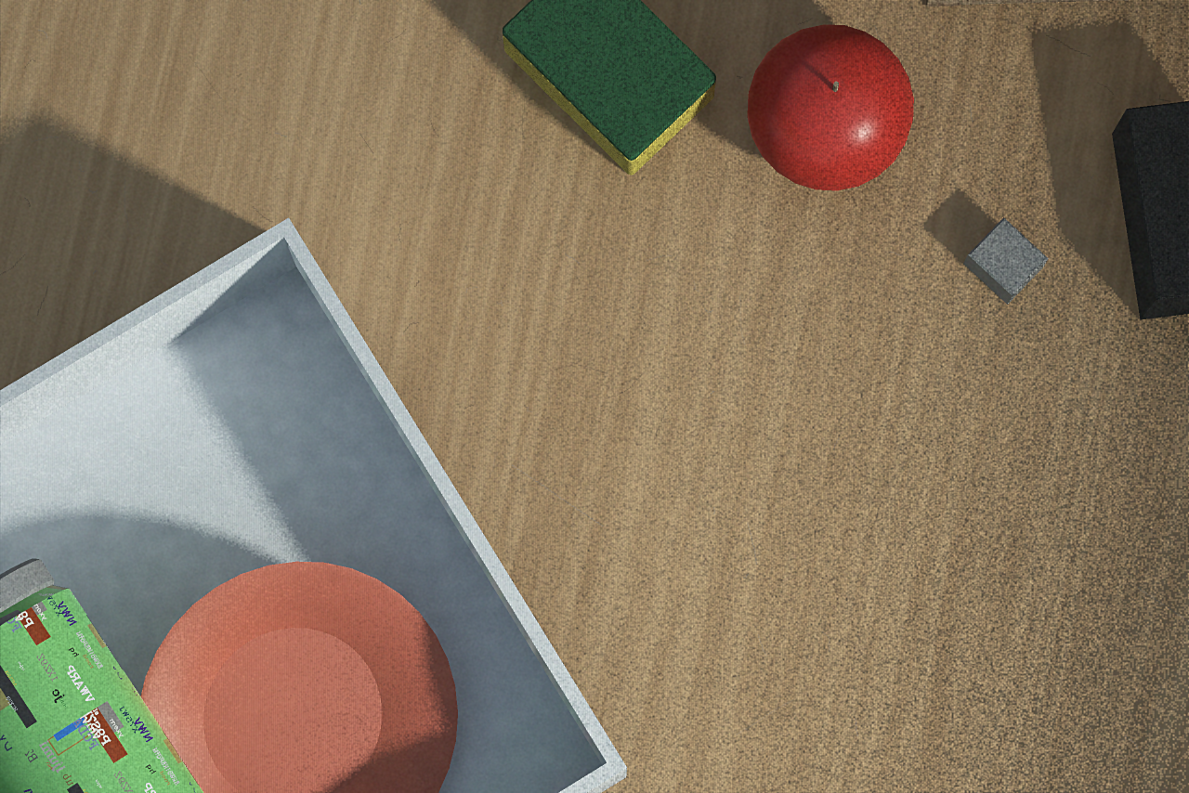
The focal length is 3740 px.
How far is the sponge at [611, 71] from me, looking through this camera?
Seen from the camera, the sponge at [611, 71] lies at a depth of 1.79 m.
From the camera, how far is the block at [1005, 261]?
From the viewpoint of this photo, the block at [1005, 261] is 1.79 m away.
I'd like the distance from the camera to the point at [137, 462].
From the viewpoint of this photo, the point at [137, 462] is 1.80 m away.
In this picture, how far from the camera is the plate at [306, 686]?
In this image, the depth of the plate at [306, 686] is roughly 1.75 m.
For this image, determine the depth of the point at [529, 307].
Judging by eye, the point at [529, 307] is 1.81 m from the camera.
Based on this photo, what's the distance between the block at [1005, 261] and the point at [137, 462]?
The 3D distance between the block at [1005, 261] and the point at [137, 462] comes to 0.43 m.
